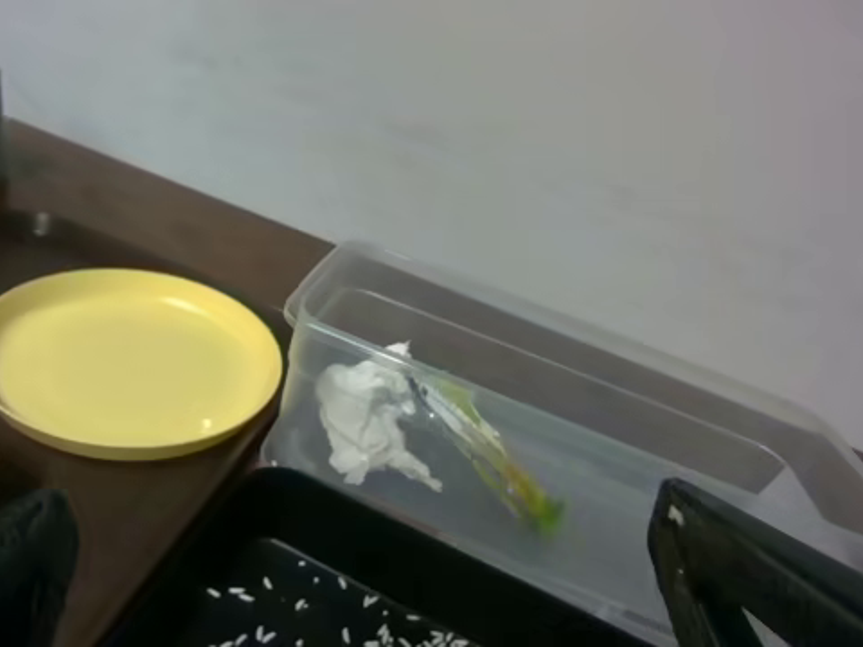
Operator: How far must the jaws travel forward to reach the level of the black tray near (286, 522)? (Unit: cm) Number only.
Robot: 14.9
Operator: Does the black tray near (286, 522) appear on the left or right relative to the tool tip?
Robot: left
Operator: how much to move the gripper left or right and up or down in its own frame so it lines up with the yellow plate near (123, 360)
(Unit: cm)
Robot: 14.8 left; 10.7 down
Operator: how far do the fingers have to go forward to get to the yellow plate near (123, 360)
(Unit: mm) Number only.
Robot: 256
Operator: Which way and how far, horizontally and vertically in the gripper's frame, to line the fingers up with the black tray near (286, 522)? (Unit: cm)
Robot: 3.3 left; 13.9 down
